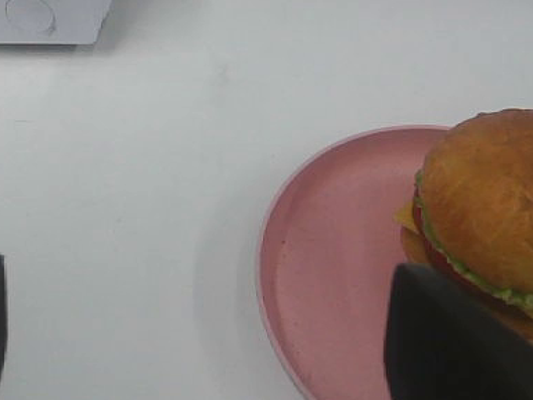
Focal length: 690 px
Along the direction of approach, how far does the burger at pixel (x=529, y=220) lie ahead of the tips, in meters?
about 0.153 meters
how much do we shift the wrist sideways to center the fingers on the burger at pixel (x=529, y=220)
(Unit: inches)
right: 5.4 inches
